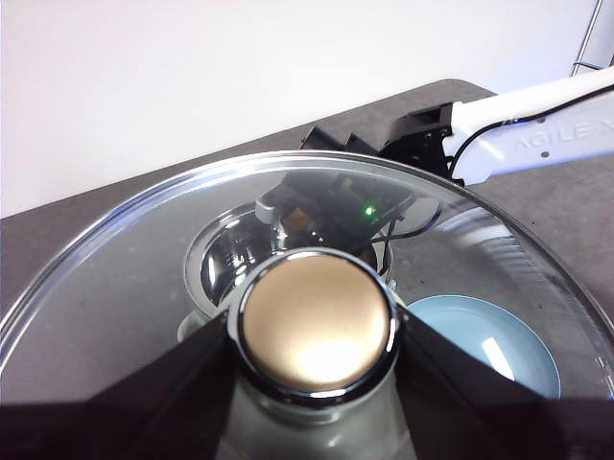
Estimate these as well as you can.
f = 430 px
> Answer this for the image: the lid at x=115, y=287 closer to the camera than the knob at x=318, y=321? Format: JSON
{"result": false}
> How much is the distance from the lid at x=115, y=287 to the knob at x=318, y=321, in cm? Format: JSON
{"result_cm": 11.1}
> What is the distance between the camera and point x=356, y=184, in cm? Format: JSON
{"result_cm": 21.3}
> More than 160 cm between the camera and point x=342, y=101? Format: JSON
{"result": false}
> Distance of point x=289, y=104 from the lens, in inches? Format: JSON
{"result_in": 38.8}
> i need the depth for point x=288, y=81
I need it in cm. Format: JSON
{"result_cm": 95.0}
